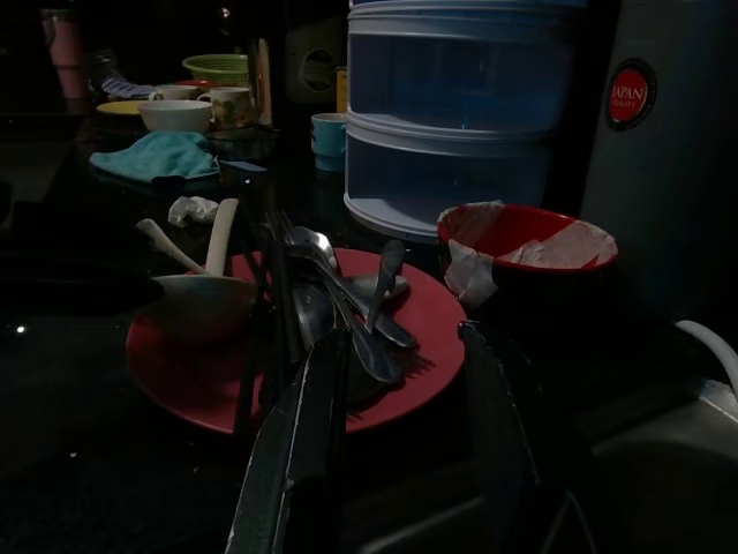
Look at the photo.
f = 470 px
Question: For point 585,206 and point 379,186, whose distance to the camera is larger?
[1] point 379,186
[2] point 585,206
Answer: [1]

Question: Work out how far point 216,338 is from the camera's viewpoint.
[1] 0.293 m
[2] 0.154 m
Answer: [1]

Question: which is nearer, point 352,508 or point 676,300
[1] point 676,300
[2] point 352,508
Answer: [2]

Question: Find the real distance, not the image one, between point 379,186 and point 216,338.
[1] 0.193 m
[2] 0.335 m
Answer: [2]

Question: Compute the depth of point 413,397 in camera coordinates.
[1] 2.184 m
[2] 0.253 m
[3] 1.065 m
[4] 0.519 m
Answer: [2]

